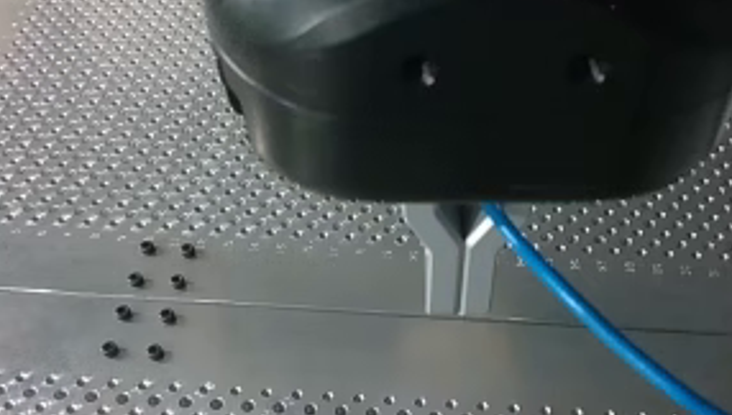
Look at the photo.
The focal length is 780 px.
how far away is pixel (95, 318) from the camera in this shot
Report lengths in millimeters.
approx. 541 millimeters
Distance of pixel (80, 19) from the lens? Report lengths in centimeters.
approx. 79.6 centimeters
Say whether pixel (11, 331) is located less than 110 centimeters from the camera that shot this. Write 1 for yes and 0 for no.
1
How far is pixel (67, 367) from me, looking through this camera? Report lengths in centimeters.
approx. 51.3 centimeters
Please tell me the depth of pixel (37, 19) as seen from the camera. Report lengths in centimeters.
approx. 79.6 centimeters
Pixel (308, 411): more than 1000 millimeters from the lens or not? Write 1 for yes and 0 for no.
0
